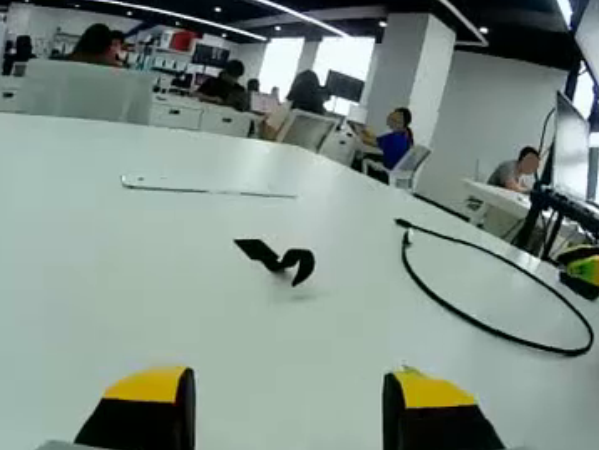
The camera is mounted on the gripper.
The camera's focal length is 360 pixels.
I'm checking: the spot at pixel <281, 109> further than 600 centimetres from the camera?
No.
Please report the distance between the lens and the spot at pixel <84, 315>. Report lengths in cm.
Depth: 20.1 centimetres.
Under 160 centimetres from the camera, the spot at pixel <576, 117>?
Yes.
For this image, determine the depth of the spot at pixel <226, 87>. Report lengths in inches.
Somewhere near 130.9 inches.
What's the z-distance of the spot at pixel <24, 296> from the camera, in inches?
Around 7.4 inches.
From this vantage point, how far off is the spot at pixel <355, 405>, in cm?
Estimated at 19.8 centimetres.
